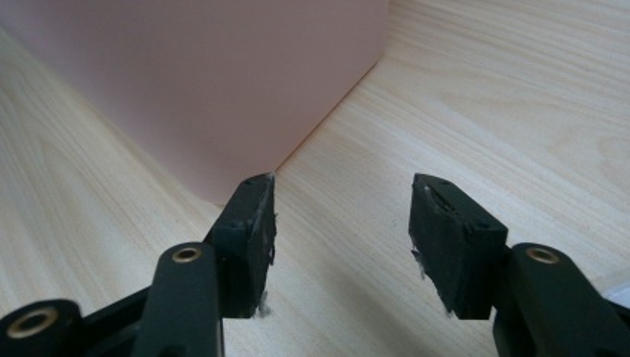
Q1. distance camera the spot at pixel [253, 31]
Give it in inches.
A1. 4.4 in

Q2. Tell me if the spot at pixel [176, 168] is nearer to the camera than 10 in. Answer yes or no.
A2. yes

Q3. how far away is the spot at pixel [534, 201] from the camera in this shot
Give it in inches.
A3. 5.6 in

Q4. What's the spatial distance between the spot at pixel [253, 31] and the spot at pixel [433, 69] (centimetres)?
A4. 12.0 cm

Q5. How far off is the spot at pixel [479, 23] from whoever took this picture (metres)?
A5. 0.201 m

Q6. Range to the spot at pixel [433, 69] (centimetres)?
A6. 18.8 cm

